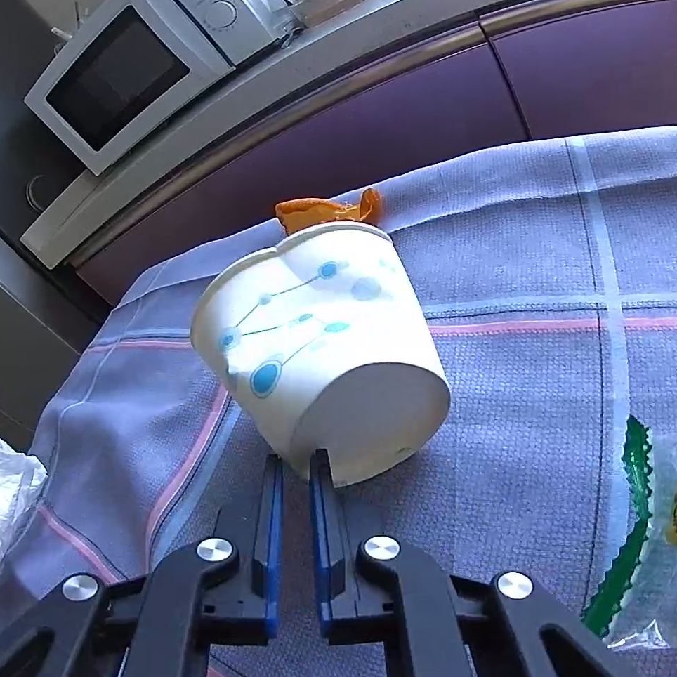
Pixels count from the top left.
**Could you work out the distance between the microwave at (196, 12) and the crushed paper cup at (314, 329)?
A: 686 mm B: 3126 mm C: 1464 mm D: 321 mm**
A: 686 mm

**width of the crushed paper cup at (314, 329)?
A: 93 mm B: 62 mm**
B: 62 mm

